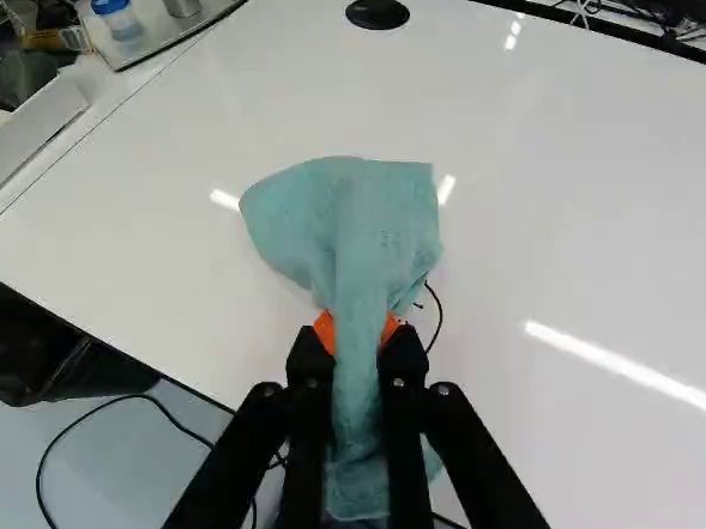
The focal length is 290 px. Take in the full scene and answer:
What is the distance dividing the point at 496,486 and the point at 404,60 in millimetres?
415

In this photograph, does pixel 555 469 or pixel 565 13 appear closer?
pixel 555 469

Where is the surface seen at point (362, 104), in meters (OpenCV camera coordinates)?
(0.010, -0.175, 0.315)

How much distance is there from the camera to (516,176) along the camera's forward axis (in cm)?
27.0

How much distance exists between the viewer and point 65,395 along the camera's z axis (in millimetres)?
597

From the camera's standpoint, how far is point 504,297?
217mm

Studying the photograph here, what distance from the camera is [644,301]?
215 millimetres

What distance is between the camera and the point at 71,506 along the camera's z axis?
0.74 metres

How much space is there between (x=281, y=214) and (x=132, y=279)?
13.3 cm

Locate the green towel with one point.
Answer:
(343, 216)

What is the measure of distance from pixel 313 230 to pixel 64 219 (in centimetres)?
23.7

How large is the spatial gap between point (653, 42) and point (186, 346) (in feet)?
2.22

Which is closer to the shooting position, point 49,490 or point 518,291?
point 518,291

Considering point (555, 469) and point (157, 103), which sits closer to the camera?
point (555, 469)

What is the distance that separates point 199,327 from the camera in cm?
20.6

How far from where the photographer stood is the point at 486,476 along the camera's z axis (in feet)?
0.29

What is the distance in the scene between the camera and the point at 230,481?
89mm

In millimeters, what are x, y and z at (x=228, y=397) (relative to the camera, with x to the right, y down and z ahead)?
(-82, 88, 185)
